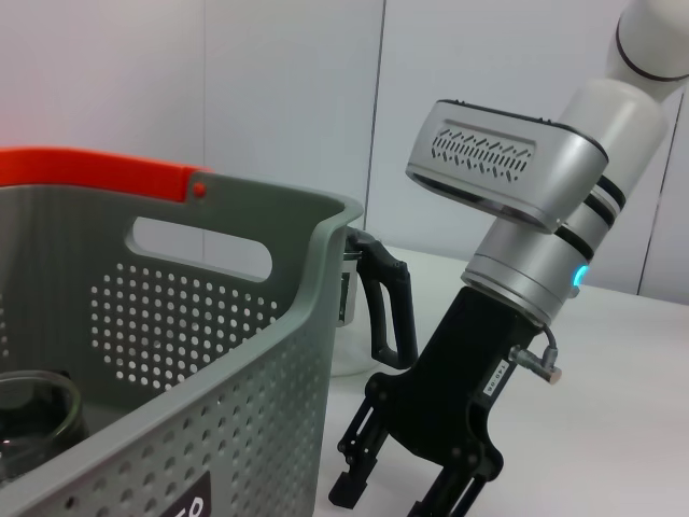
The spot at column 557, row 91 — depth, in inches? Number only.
32.7

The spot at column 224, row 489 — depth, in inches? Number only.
10.4

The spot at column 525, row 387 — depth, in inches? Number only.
23.0

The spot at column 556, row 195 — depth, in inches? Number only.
11.6

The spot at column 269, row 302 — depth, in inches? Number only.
15.9

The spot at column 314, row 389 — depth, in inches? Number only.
13.6

